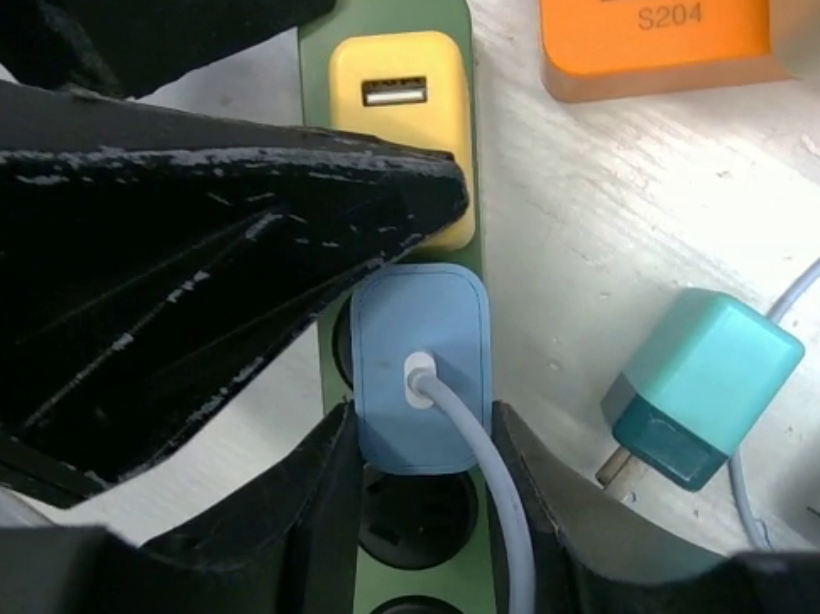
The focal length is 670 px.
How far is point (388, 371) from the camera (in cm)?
13.5
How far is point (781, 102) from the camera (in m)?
0.182
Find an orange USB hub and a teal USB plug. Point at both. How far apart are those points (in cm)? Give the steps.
Orange USB hub: at (651, 7), depth ≈ 15.6 cm
Teal USB plug: at (716, 362), depth ≈ 15.6 cm
Gap across the image ≈ 8.5 cm
Depth gap = 15.6 - 15.6 = 0.0 cm
Straight-line distance = sqrt(gap across the image^2 + depth gap^2) = sqrt(8.5^2 + 0.0^2) = 8.5 cm
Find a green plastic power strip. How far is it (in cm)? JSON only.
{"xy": [404, 7], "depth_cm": 16.8}
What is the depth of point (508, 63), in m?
0.192
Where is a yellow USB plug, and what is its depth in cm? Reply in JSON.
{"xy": [401, 92], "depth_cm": 12.7}
